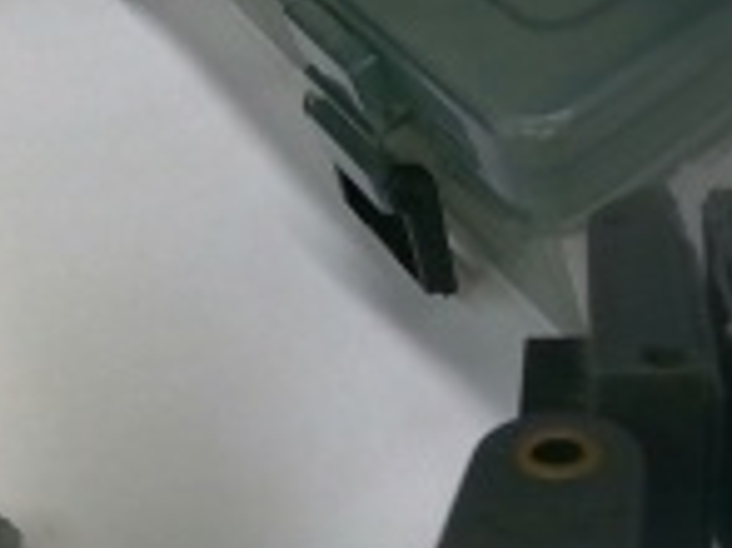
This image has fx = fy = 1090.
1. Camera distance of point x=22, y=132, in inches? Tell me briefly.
From the viewpoint of this photo, point x=22, y=132 is 8.9 inches away.
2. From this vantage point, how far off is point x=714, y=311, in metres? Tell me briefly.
The z-distance from the camera to point x=714, y=311 is 0.082 metres.
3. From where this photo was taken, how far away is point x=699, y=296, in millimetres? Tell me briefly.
Measured from the camera, point x=699, y=296 is 83 millimetres away.
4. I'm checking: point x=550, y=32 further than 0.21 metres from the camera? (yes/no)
No.
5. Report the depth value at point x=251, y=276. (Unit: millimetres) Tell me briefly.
From the lens, point x=251, y=276 is about 181 millimetres away.
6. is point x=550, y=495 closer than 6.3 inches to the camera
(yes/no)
Yes.
